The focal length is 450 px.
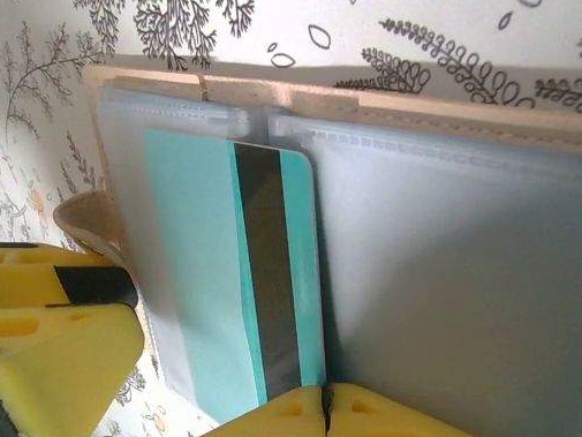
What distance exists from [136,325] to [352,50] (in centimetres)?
9.3

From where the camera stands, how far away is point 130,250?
14.3 cm

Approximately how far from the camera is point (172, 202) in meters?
0.113

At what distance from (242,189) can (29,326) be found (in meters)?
0.066

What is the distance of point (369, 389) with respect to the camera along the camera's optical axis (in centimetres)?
8.8

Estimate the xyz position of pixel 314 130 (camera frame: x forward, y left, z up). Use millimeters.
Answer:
(78, -4, 15)

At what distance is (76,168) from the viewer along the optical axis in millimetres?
177

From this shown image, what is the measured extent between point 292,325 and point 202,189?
0.117 feet

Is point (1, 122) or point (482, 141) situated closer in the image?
point (482, 141)

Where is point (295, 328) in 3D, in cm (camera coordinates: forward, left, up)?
(9.2, -0.1, -2.3)

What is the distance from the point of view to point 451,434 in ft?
0.219

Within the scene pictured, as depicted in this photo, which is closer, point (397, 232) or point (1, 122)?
point (397, 232)

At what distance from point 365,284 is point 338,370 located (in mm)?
24

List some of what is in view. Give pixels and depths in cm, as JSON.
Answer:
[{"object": "sleeve", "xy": [208, 271], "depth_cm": 11.0}]

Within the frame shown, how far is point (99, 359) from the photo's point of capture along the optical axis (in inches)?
4.51

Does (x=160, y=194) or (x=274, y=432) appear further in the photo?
(x=160, y=194)

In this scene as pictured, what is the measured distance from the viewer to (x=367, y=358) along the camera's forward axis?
0.086 meters

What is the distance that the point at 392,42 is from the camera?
0.229 ft
